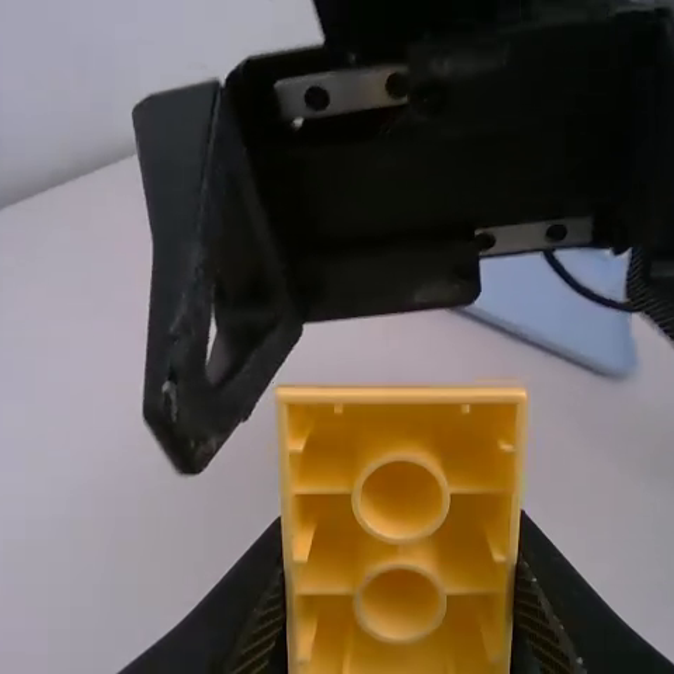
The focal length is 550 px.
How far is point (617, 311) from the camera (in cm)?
61.7
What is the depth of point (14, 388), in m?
0.322
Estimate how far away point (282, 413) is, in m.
0.076
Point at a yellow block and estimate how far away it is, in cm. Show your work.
Pixel: (403, 549)
Edge pixels: (282, 530), (518, 530)
Apparent size = 518 - 282 = 236 px
Actual size ~ 3.3 cm
Distance from the camera = focal length * actual size / apparent size = 550 * 3.3 / 236 = 7.7 cm
